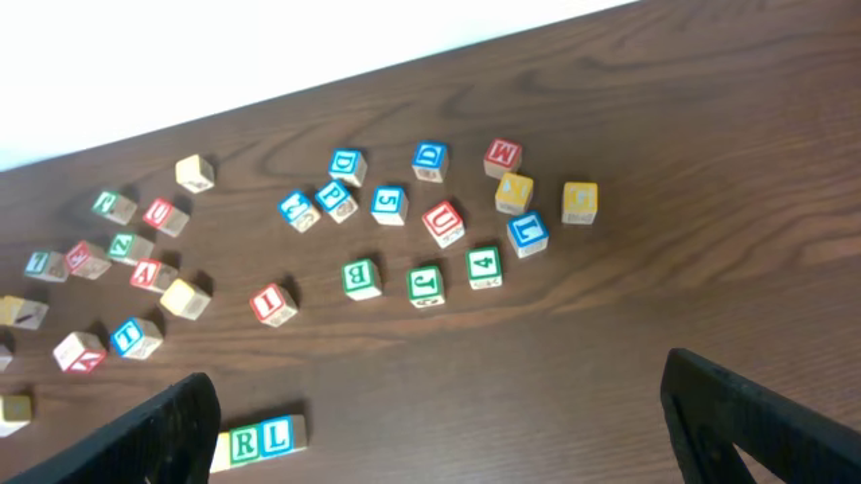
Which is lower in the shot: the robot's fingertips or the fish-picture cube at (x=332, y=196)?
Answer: the robot's fingertips
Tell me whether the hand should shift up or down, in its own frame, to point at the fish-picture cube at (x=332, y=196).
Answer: down
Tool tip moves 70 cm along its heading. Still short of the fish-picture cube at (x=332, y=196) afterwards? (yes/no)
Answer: no
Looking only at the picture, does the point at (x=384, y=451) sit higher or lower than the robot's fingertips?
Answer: lower
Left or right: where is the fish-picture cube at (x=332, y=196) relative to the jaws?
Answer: left
